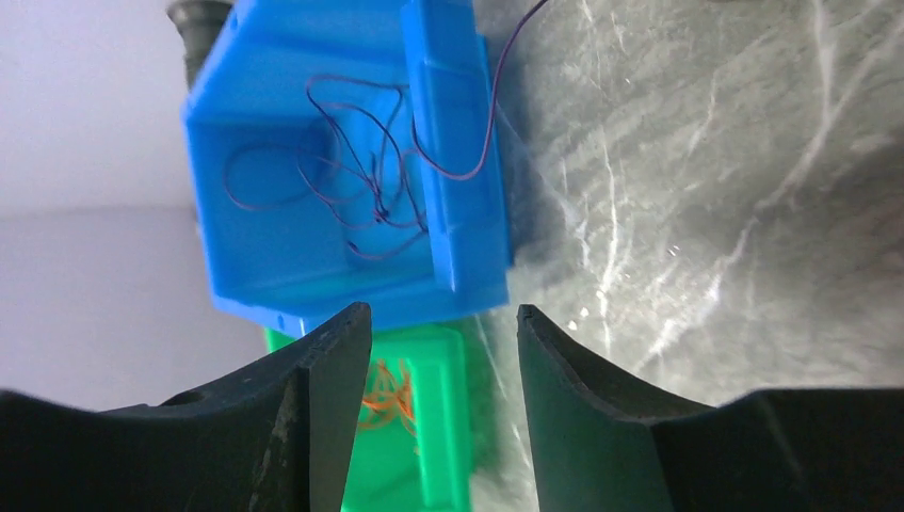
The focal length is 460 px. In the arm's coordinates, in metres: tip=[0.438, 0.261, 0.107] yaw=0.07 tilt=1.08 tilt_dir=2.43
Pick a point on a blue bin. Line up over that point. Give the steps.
Blue bin: at (287, 272)
Going straight down, the gripper lands at: (616, 271)
Gap right in the image ≈ -0.262 m
Gap up in the image ≈ -0.042 m
Image right, in the arm's axes = (cos(yaw), sin(yaw)) = (cos(0.07), sin(0.07)) = (0.998, 0.070)
Image up, in the arm's axes = (-sin(yaw), cos(yaw)) = (-0.070, 0.998)
Move = gap right × image right + gap up × image up = -0.262 × (0.998, 0.070) + (-0.042) × (-0.070, 0.998) = (-0.259, -0.060) m
New position = tip + move = (0.438, 0.261) + (-0.259, -0.060) = (0.179, 0.201) m
Length of the move = √((-0.259)² + (-0.060)²) = 0.266 m
Already lined up (within 0.02 m)? 0.266 ≥ 0.02, so no
